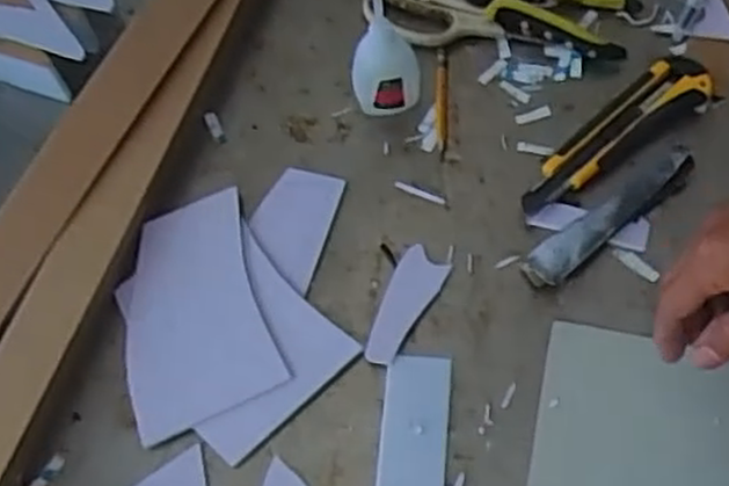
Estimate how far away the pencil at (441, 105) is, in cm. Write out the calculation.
Opposite edges: (442, 50), (441, 160)
Real size across the view: about 7.6 cm
Apparent size = sqrt((442 - 441)^2 + (160 - 50)^2) = 110 px
Focal length: about 900 px
Depth = focal length * real size / apparent size = 900 * 7.6 / 110 = 62.2 cm
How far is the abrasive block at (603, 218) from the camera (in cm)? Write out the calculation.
Opposite edges: (527, 281), (691, 155)
Real size across the view: about 13.4 cm
Apparent size = sqrt((691 - 527)^2 + (281 - 155)^2) = 207 px
Depth = focal length * real size / apparent size = 900 * 13.4 / 207 = 58.3 cm
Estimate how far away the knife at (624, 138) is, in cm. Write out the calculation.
Opposite edges: (521, 199), (707, 70)
Real size across the view: about 15.4 cm
Apparent size = sqrt((707 - 521)^2 + (199 - 70)^2) = 226 px
Depth = focal length * real size / apparent size = 900 * 15.4 / 226 = 61.3 cm
